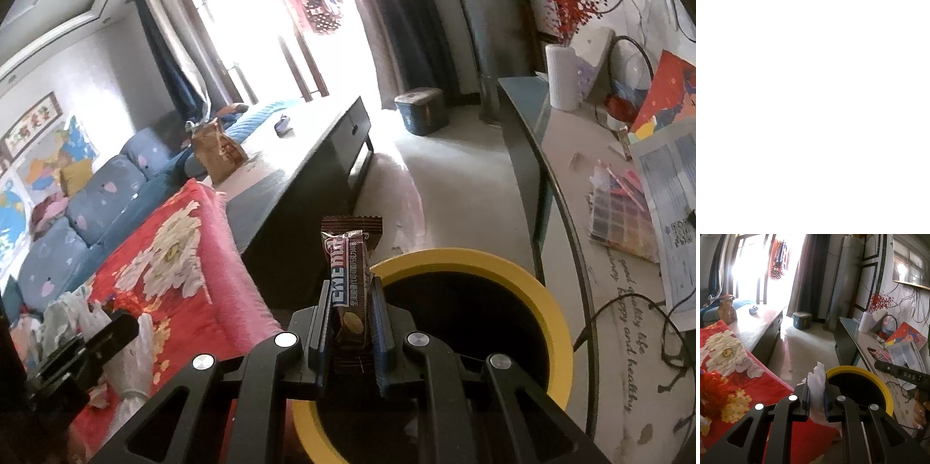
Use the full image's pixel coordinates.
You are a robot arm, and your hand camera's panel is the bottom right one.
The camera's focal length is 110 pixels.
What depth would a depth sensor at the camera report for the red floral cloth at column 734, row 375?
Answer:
Approximately 21 cm.
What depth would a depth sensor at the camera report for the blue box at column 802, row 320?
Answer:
Approximately 173 cm.
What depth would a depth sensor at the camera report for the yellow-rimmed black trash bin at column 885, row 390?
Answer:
Approximately 31 cm.
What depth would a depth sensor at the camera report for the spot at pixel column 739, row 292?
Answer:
Approximately 188 cm.
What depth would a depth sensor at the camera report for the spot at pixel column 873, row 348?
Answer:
Approximately 73 cm.
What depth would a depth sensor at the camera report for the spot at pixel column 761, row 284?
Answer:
Approximately 185 cm.
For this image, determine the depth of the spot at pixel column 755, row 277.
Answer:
176 cm from the camera.
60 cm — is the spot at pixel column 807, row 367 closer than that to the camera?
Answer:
No.
